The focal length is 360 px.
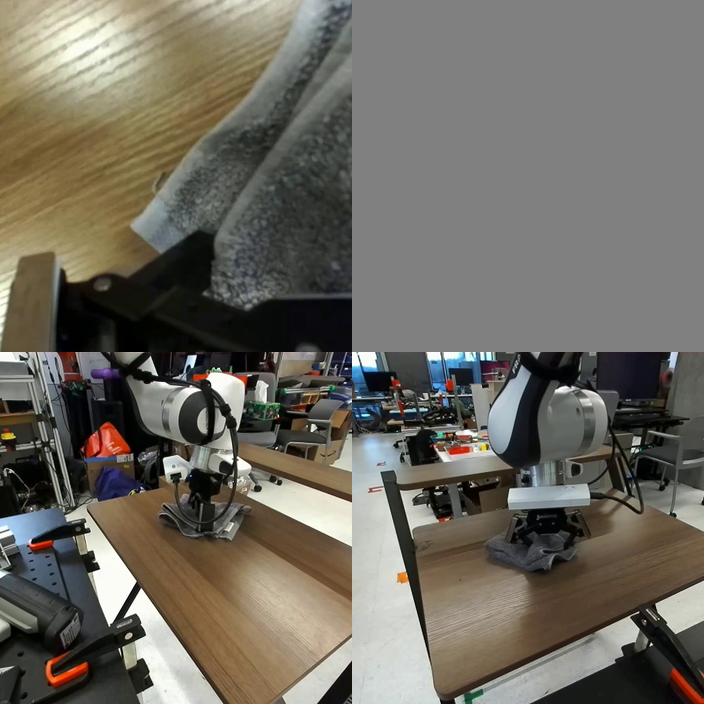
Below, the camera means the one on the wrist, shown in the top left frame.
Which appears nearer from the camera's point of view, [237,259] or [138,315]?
[138,315]

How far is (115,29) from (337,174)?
0.092 m

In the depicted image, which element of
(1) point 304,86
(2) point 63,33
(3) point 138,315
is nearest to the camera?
(3) point 138,315

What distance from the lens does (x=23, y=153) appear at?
5.91 inches

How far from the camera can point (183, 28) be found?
12.5cm

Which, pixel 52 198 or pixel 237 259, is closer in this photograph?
pixel 237 259

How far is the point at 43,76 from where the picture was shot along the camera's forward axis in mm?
141

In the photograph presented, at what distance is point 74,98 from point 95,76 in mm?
12

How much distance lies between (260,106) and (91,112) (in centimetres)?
6.3

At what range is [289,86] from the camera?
0.117 meters

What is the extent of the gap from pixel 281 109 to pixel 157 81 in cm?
4.6

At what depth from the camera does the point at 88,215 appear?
0.150 meters

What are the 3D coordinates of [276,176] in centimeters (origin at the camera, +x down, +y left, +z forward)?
(0.0, -3.4, 11.7)

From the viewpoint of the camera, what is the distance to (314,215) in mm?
115

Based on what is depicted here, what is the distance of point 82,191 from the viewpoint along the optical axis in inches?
5.84

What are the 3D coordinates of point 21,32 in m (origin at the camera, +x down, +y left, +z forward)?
(-0.051, 0.054, 0.139)

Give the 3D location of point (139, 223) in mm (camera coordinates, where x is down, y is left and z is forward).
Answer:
(19, 14, 144)

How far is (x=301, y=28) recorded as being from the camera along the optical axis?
0.113m

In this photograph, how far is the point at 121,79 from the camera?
5.31 inches

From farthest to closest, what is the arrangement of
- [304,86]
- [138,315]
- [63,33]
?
1. [63,33]
2. [304,86]
3. [138,315]
